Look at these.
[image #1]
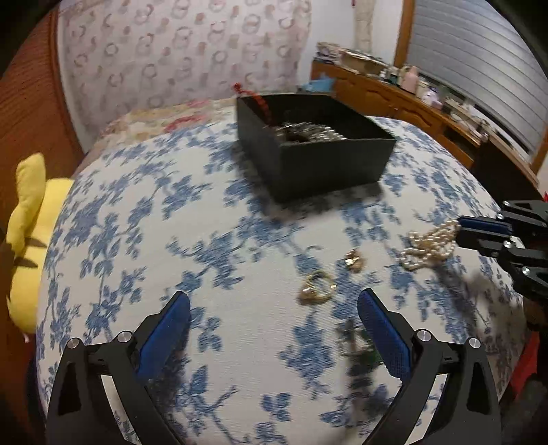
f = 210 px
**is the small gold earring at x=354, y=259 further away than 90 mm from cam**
Yes.

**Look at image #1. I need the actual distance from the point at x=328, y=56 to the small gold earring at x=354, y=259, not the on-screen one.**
2269 mm.

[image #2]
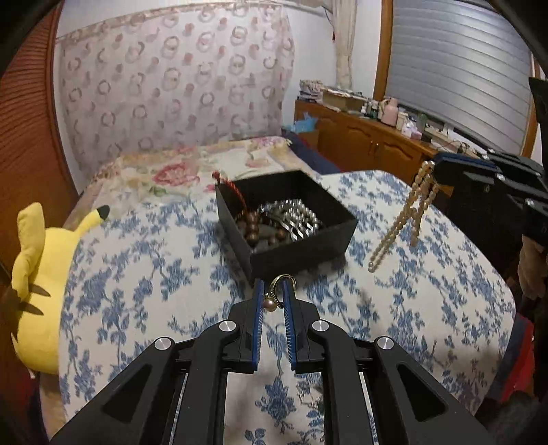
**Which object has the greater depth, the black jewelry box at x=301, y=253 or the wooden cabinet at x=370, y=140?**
The wooden cabinet.

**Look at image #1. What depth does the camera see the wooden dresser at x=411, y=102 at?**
986 mm.

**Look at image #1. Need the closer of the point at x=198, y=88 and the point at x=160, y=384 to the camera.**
The point at x=160, y=384.

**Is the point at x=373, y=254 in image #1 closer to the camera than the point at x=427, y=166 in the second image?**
No.

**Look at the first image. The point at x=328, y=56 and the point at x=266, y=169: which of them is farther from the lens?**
The point at x=328, y=56.

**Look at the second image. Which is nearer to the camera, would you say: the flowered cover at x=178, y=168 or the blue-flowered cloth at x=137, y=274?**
The blue-flowered cloth.

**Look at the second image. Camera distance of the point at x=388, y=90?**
1424 mm.

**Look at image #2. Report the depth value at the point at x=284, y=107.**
2010 mm.

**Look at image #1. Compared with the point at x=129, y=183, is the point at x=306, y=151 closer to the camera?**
Yes.

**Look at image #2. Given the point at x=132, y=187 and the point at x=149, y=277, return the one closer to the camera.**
The point at x=149, y=277.

